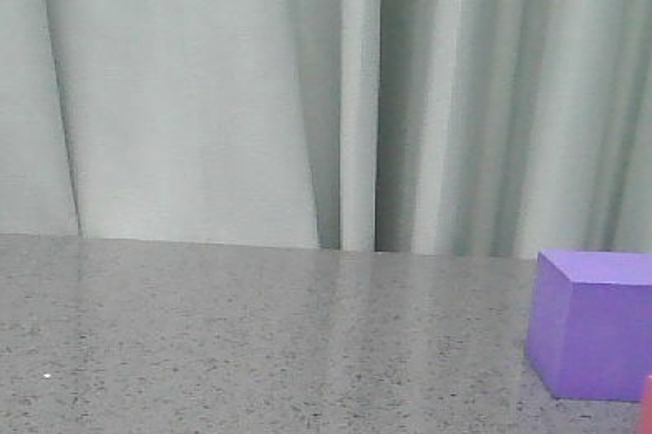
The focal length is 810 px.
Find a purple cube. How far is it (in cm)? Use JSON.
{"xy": [613, 315], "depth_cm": 38.2}
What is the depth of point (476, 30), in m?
0.62
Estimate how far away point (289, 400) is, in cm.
38.5
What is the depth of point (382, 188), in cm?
66.9
